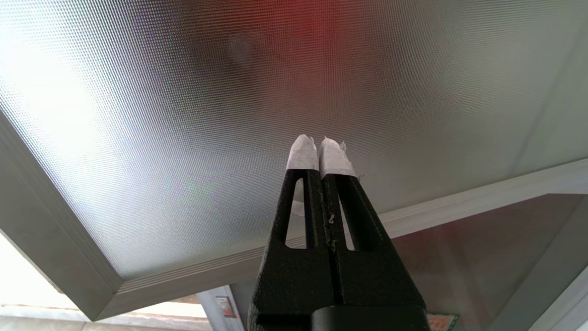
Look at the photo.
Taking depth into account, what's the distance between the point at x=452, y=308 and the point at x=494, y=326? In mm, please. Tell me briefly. Measured in 3D, the distance from the point at x=452, y=308 to the point at x=494, y=326 is 110 mm.
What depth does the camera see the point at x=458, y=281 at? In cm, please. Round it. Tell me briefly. Looking through the camera, the point at x=458, y=281 is about 53 cm away.
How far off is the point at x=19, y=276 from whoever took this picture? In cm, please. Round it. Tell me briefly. The z-distance from the camera to the point at x=19, y=276 is 106 cm.
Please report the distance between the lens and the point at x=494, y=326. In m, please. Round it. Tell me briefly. From where the picture was taken, the point at x=494, y=326 is about 0.62 m away.
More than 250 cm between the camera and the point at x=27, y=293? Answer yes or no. No
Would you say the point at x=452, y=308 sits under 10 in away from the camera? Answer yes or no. No
